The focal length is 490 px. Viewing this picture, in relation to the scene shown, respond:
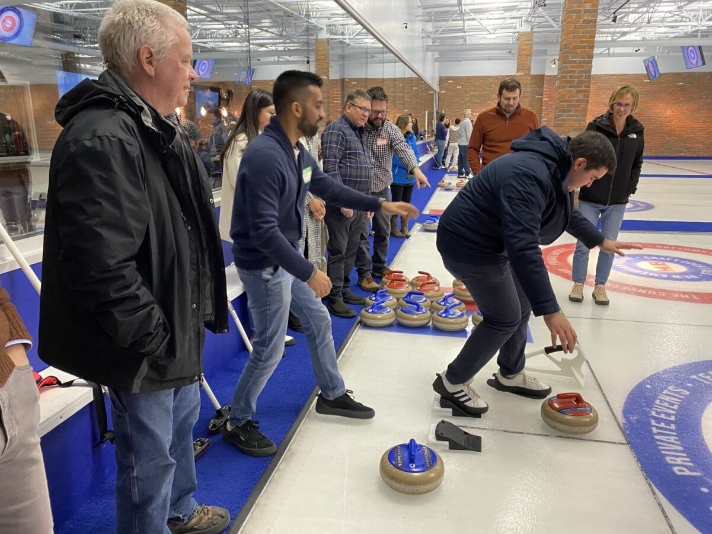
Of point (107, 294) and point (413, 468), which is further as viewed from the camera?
point (413, 468)

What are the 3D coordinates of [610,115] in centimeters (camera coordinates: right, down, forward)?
(216, -128, 416)

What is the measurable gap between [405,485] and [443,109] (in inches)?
1024

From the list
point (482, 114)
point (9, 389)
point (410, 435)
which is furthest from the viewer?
point (482, 114)

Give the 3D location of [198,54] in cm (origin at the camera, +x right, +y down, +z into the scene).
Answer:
(-153, -206, 477)

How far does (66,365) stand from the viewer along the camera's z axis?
1239mm

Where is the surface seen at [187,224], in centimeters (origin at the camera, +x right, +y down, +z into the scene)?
(-46, -12, 134)

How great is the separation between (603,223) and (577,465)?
2739 mm

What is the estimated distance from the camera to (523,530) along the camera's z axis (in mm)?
1887

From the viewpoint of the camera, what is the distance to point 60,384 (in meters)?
1.93

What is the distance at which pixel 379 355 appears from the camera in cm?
338

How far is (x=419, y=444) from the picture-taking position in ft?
7.35

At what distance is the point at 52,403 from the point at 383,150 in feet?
11.2

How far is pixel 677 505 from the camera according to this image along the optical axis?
203 cm

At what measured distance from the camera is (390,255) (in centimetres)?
602

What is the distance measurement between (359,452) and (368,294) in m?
2.34

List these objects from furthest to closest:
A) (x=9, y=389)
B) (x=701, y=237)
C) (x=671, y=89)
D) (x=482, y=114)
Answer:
(x=671, y=89) → (x=701, y=237) → (x=482, y=114) → (x=9, y=389)

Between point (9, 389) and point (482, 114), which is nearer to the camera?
point (9, 389)

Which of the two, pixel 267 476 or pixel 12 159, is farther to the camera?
pixel 12 159

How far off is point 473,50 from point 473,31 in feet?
8.93

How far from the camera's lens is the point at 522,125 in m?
4.45

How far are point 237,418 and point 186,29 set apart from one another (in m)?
1.70

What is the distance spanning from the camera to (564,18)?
8195mm
